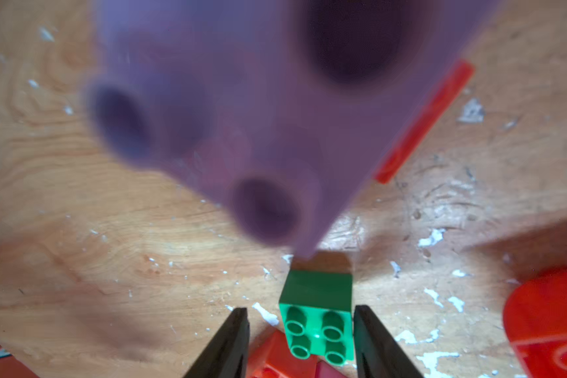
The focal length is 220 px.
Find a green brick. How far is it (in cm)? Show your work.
Position in the image: (315, 300)
Edge pixels: (315, 272), (317, 354)
Apparent span = sqrt((317 - 315)^2 + (354 - 272)^2) = 82 px
Physical span: about 4.0 cm
Distance = focal length * physical span / apparent span = 220 * 4.0 / 82 = 10.7 cm
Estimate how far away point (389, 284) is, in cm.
10.5
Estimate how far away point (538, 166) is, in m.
0.069
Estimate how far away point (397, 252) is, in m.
0.096
